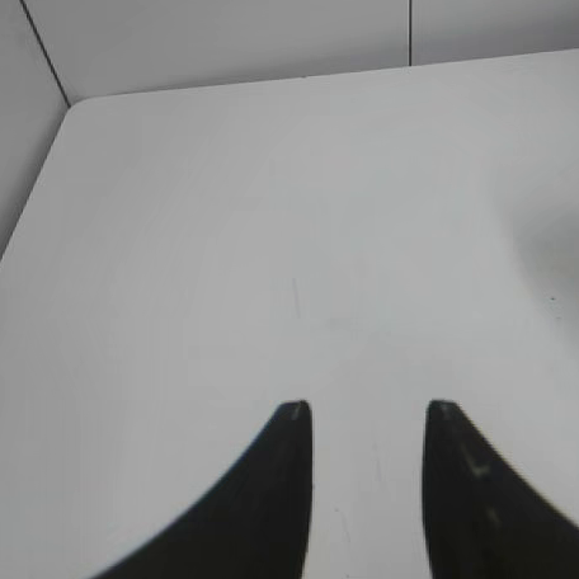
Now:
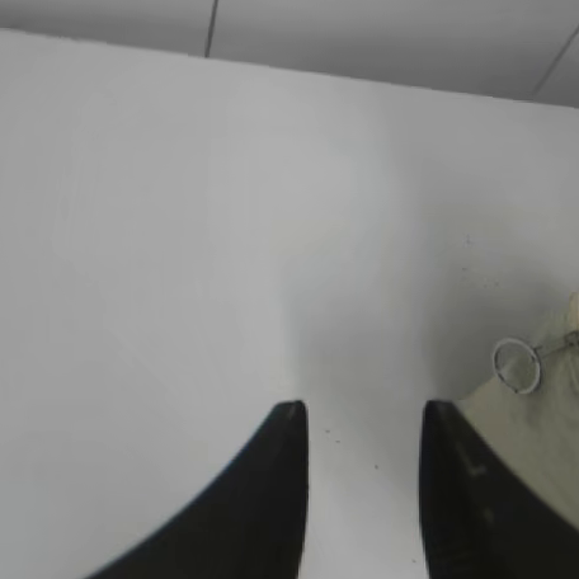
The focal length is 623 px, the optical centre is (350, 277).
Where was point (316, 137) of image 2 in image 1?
[509, 99]
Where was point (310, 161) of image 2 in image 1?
[505, 116]
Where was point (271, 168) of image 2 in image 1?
[473, 126]
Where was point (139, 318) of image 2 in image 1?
[385, 233]
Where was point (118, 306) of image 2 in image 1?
[370, 227]
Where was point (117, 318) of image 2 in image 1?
[371, 234]
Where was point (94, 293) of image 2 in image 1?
[353, 221]
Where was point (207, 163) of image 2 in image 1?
[422, 131]
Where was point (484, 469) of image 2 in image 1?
on the gripper
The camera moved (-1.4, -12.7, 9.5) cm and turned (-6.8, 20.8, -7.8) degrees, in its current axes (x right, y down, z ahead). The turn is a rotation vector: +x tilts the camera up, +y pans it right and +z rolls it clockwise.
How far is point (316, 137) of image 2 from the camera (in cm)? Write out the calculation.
Match in image 1: (509, 99)
Lens distortion: small
Without the rotation = (509, 99) rotated by (6.8, -20.8, 7.8) degrees = (309, 31)
Parallax in y = 31 - 137 = -106 px
Pixels from centre = 31 - 277 = -246 px
Depth = (focal length * move down - pixels from centre * move ahead) / parallax = (623 * (-12.7) - (-246) * 9.5) / (-106) = (-7912.1 - (-2337)) / (-106) = -5575.1 / (-106) = 52.6 cm
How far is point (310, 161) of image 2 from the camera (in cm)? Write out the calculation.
Match in image 1: (505, 116)
Lens distortion: small
Without the rotation = (505, 116) rotated by (6.8, -20.8, 7.8) degrees = (303, 47)
Parallax in y = 47 - 161 = -114 px
Pixels from centre = 47 - 277 = -230 px
Depth = (focal length * move down - pixels from centre * move ahead) / parallax = (623 * (-12.7) - (-230) * 9.5) / (-114) = (-7912.1 - (-2185)) / (-114) = -5727.1 / (-114) = 50.2 cm
